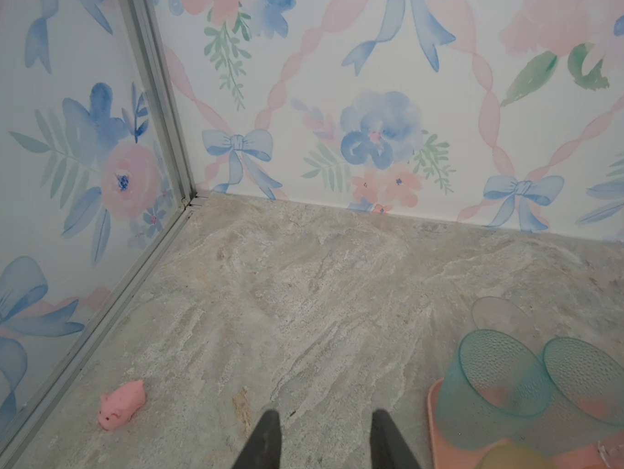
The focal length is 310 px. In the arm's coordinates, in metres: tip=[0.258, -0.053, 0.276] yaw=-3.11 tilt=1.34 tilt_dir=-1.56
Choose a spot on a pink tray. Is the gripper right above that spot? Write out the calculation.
Pink tray: pixel (456, 462)
Spot straight below the gripper: below the picture
Error right in the picture ≈ 0.159 m
Error up in the picture ≈ 0.073 m
Picture right, in the arm's axes = (cos(yaw), sin(yaw)) = (cos(-3.11), sin(-3.11)) = (-1.000, -0.032)
Picture up, in the arm's axes = (-sin(yaw), cos(yaw)) = (0.032, -1.000)
Move = error right × picture right + error up × picture up = 0.159 × (-1.000, -0.032) + 0.073 × (0.032, -1.000) = (-0.157, -0.078) m
Goal = tip + move = (0.258, -0.053) + (-0.157, -0.078) = (0.101, -0.131) m
Length of the move = √((-0.157)² + (-0.078)²) = 0.175 m
Lined up (within 0.02 m)? 0.175 ≥ 0.02, so no
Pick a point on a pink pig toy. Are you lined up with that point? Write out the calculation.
Pink pig toy: pixel (123, 403)
Spot straight below the gripper: below the picture
Error right in the picture ≈ -0.196 m
Error up in the picture ≈ 0.115 m
Picture right, in the arm's axes = (cos(yaw), sin(yaw)) = (cos(-3.11), sin(-3.11)) = (-1.000, -0.032)
Picture up, in the arm's axes = (-sin(yaw), cos(yaw)) = (0.032, -1.000)
Move = error right × picture right + error up × picture up = -0.196 × (-1.000, -0.032) + 0.115 × (0.032, -1.000) = (0.200, -0.109) m
Goal = tip + move = (0.258, -0.053) + (0.200, -0.109) = (0.458, -0.162) m
Length of the move = √(0.200² + (-0.109)²) = 0.228 m
Lined up (within 0.02 m)? 0.228 ≥ 0.02, so no
